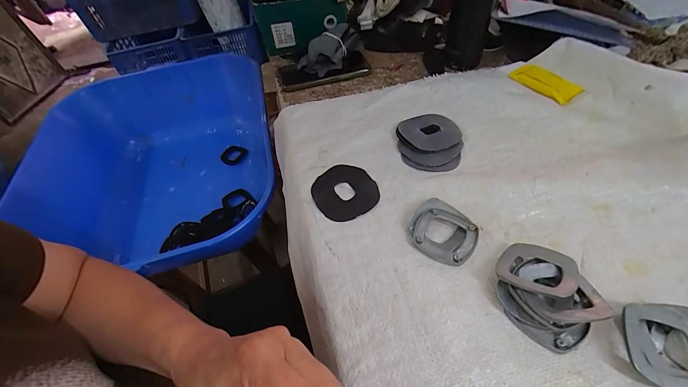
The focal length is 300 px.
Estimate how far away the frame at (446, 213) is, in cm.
32.7
